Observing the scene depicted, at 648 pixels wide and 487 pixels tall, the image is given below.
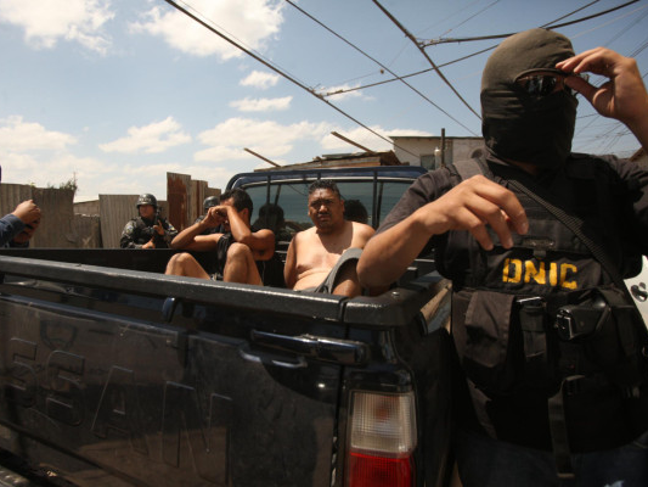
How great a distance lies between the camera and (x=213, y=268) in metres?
3.87

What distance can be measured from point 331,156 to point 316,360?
1302 centimetres

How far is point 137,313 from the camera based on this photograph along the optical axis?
4.34 ft

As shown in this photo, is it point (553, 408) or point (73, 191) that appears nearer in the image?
point (553, 408)

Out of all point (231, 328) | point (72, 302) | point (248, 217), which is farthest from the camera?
point (248, 217)

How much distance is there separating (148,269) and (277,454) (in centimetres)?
265

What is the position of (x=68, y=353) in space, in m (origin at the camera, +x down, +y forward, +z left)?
(0.36, 1.39, 0.84)

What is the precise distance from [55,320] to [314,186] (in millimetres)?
2011

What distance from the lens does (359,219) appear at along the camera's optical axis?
349 centimetres

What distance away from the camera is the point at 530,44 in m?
1.25

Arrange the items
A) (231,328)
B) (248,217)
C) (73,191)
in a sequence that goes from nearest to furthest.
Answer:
1. (231,328)
2. (248,217)
3. (73,191)

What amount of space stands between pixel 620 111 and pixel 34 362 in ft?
6.47

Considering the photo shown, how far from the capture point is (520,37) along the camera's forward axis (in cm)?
128

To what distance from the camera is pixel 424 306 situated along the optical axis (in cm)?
134

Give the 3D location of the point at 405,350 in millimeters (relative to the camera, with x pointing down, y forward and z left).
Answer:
(262, 1057, -201)

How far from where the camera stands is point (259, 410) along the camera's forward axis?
42.5 inches

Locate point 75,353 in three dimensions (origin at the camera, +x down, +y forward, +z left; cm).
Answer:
(36, 138, 81)

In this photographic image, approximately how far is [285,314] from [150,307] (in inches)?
19.2

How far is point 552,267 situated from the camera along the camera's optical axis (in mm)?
1196

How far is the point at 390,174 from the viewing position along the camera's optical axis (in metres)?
3.37

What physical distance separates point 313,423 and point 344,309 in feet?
0.93

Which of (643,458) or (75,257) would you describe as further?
(75,257)
